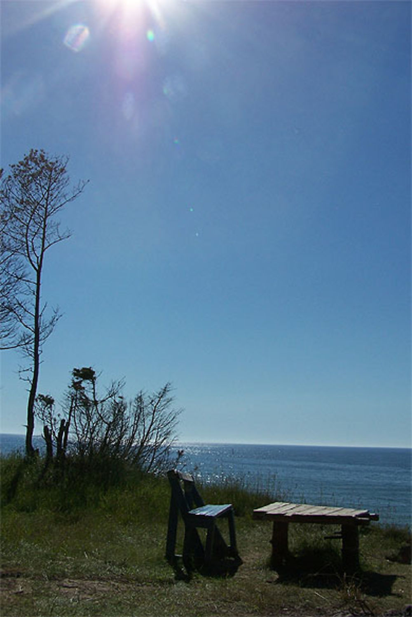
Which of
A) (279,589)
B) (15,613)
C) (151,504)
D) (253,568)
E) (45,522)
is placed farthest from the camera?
(151,504)

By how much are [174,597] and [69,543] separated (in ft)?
6.74

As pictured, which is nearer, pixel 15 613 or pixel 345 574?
pixel 15 613

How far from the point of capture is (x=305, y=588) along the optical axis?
531cm

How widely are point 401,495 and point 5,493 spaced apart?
2426 cm

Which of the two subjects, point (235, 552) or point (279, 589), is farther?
point (235, 552)

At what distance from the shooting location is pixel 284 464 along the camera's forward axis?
66.0 m

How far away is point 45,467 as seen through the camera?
10.5 meters

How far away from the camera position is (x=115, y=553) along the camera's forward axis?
6.02 meters

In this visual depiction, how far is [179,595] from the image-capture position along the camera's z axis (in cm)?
471

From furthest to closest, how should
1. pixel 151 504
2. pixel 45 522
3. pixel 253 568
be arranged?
pixel 151 504 → pixel 45 522 → pixel 253 568

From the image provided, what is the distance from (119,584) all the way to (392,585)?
283cm

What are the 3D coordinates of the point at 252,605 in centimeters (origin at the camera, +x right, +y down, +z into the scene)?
(39, 250, 461)

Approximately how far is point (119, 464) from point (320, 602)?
6.92 meters

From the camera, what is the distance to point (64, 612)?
13.0ft

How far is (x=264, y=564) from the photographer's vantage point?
20.8 feet

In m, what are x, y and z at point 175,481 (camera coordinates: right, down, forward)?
(-0.35, 2.03, 6.43)

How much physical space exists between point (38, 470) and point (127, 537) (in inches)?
170

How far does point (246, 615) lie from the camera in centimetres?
435

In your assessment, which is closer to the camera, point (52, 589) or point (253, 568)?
point (52, 589)

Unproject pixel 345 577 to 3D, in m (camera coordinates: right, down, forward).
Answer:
(1.38, 2.67, 5.44)

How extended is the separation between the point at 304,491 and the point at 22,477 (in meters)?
18.2

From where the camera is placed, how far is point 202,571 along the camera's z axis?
18.8 ft
